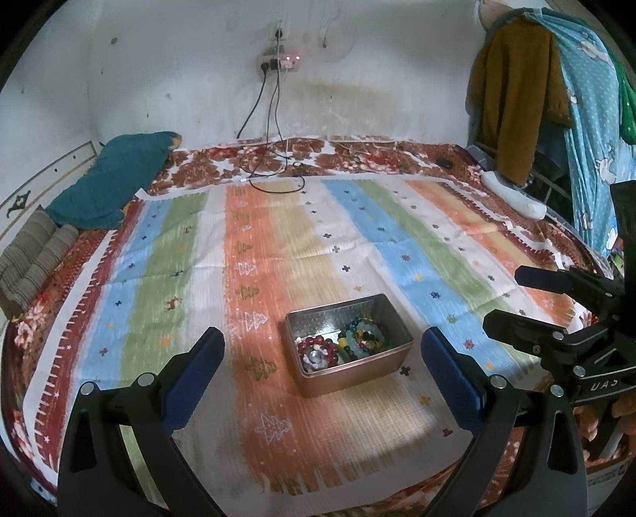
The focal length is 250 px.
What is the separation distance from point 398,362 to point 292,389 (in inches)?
5.45

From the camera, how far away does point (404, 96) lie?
1003 millimetres

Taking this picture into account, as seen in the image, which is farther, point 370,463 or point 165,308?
point 165,308

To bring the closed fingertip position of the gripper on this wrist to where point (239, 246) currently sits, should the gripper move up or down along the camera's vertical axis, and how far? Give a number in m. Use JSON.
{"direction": "up", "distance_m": 0.068}

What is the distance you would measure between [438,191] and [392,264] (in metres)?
0.57

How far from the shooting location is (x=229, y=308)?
36.6 centimetres

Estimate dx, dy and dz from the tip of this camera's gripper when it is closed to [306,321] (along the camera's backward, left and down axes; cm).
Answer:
(-18.6, 2.1, 4.4)

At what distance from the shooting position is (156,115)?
0.78m

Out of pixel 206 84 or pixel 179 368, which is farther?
pixel 206 84

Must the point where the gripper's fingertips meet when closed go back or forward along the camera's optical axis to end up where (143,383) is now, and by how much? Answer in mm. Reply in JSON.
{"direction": "back", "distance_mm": 70}

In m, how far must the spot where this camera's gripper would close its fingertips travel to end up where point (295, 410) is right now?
0.19

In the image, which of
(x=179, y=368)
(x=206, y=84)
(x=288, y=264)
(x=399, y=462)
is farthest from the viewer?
(x=206, y=84)

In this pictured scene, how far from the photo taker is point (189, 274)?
41.5 centimetres

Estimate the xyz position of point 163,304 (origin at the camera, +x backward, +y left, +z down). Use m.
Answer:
(-0.355, 0.274, 0.074)

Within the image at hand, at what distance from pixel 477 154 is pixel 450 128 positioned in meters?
0.22

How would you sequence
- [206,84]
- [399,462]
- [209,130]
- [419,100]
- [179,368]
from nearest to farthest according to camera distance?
[179,368] → [399,462] → [206,84] → [209,130] → [419,100]

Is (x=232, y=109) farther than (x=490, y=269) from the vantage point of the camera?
Yes

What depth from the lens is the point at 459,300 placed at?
41.4 cm

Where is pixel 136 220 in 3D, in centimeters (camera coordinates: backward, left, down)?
(-55.6, 54.5, -12.2)

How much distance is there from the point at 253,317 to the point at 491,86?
4.861 feet

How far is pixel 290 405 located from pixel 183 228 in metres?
0.49

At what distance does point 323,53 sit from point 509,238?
1074mm

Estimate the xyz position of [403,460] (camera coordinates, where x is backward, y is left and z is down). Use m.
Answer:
(-0.194, -0.091, 0.221)

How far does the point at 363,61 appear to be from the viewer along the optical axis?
0.86 metres

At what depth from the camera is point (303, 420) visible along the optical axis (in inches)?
9.51

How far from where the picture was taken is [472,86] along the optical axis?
93.0cm

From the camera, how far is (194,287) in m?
0.39
